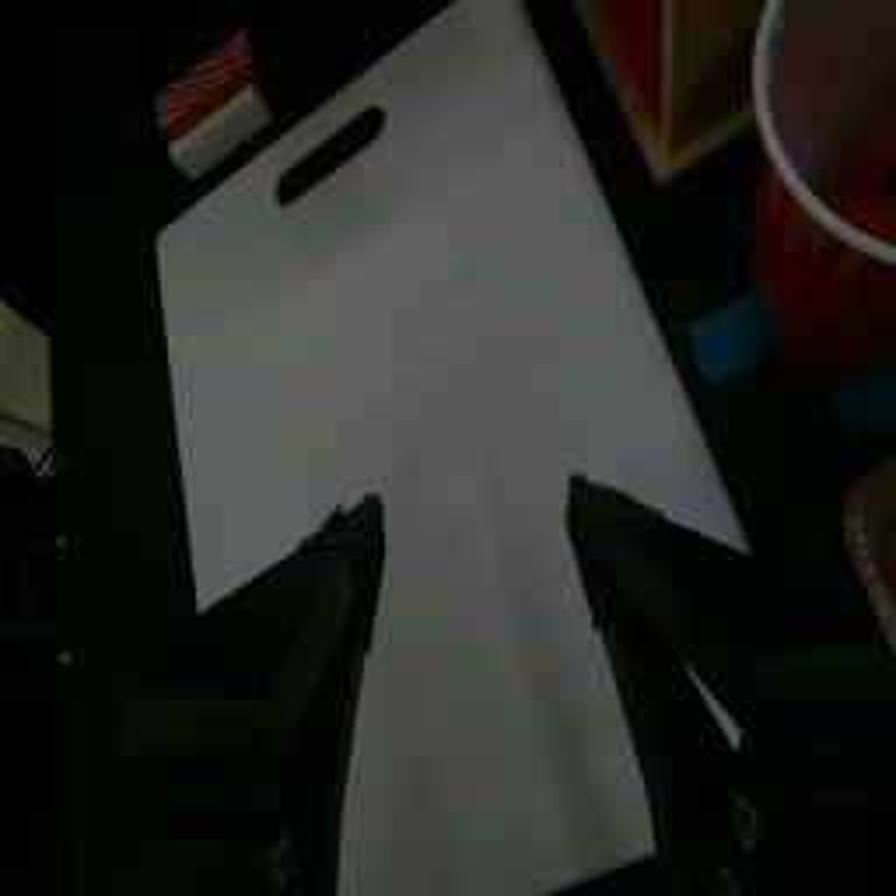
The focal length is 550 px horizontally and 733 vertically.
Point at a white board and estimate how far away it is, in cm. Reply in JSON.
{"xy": [407, 334], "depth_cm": 30.7}
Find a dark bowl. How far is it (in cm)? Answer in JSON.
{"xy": [866, 530], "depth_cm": 20.9}
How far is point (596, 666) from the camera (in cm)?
23.1
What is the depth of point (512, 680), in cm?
24.2
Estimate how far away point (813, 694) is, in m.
0.070
